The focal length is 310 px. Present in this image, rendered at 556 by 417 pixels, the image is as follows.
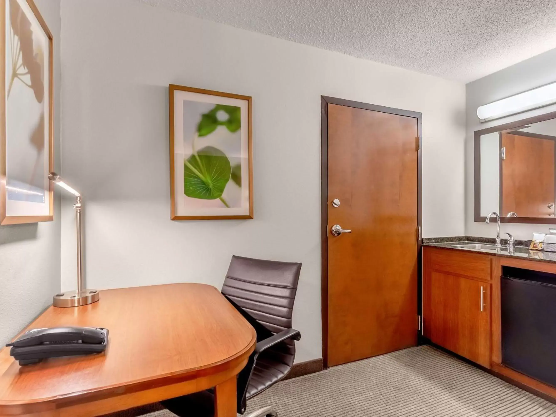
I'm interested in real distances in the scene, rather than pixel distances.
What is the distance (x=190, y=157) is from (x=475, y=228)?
8.76ft

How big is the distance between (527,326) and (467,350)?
20.8 inches

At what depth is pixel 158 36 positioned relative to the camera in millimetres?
1935

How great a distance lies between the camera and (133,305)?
1.37 m

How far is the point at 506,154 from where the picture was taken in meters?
2.64

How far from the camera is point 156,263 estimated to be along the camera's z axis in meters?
1.92

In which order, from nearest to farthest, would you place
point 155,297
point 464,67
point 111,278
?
point 155,297 < point 111,278 < point 464,67

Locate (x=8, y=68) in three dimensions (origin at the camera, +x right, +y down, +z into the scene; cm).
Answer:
(-88, -45, 104)

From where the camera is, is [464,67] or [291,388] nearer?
[291,388]

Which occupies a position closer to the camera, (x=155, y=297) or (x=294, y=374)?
(x=155, y=297)

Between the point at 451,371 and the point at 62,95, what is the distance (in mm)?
3157

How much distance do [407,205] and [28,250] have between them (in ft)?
8.45

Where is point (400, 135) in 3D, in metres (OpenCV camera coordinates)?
(1.08, -0.64, 2.68)

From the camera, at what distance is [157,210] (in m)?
1.92

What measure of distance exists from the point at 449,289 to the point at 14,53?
9.64 feet

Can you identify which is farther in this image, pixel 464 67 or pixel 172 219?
pixel 464 67

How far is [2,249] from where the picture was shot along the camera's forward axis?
105 centimetres

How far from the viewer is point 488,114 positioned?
8.86 feet

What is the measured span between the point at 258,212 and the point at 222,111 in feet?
2.35

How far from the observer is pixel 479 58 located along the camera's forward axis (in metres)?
2.49

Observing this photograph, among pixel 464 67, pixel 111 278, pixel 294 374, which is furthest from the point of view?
pixel 464 67

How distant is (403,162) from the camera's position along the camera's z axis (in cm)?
269

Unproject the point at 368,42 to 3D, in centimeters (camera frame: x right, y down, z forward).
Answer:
(67, -123, 227)
